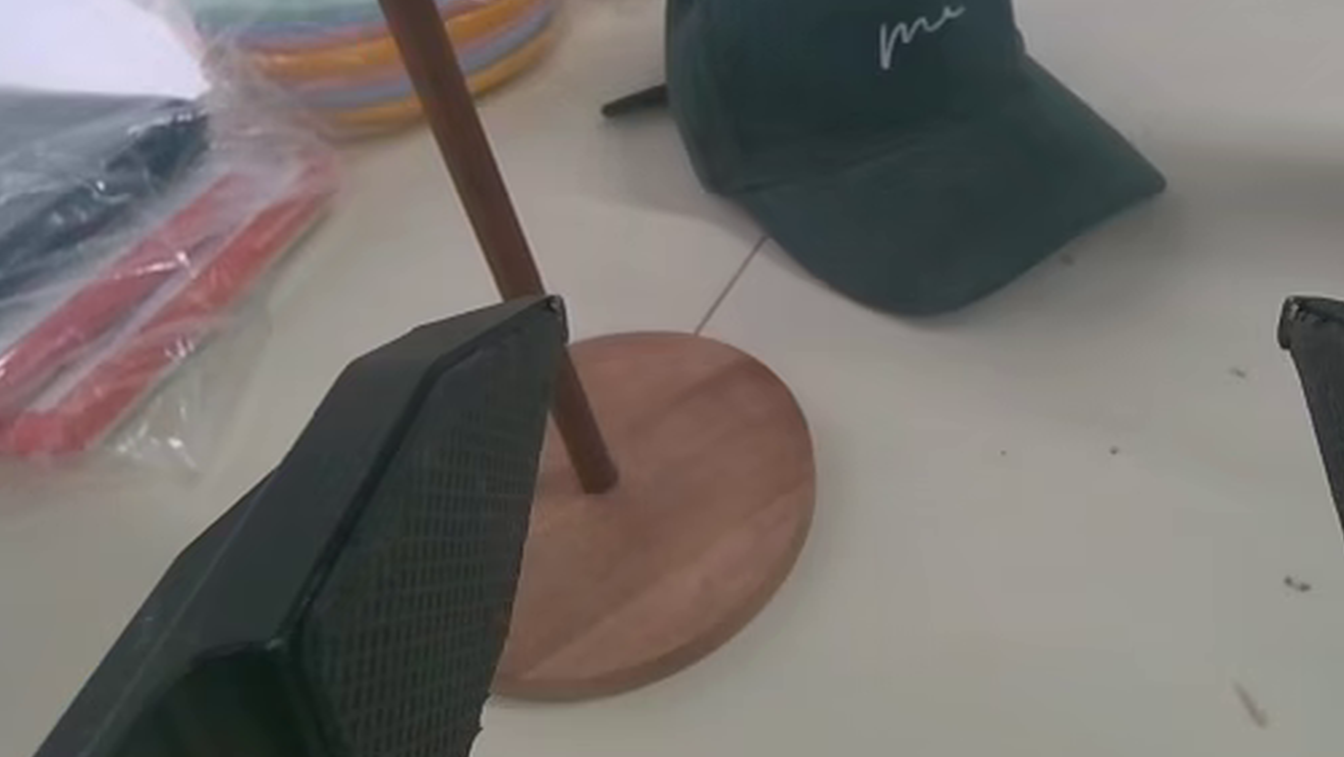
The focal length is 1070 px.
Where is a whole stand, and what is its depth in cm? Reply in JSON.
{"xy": [449, 97], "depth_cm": 25.2}
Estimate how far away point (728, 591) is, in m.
0.307
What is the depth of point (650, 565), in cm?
31.6
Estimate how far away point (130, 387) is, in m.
0.396
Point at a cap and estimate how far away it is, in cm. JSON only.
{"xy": [883, 92], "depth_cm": 44.5}
